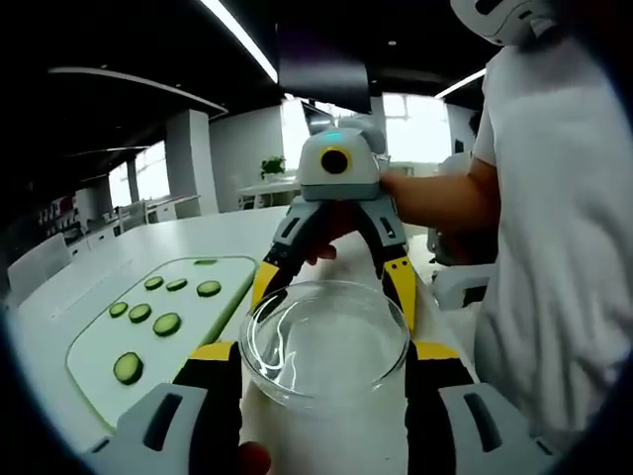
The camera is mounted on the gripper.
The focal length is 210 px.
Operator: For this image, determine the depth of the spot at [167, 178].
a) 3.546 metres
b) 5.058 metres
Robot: a
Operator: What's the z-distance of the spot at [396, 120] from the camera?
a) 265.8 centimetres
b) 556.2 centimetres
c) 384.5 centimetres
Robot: c
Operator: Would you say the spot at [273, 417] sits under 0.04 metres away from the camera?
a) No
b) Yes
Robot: a
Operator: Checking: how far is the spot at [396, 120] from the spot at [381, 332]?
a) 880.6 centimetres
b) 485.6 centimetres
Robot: b
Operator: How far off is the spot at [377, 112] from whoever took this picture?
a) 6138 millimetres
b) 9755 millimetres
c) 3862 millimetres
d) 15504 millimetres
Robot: c
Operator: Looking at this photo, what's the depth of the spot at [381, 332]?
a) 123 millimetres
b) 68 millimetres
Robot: a
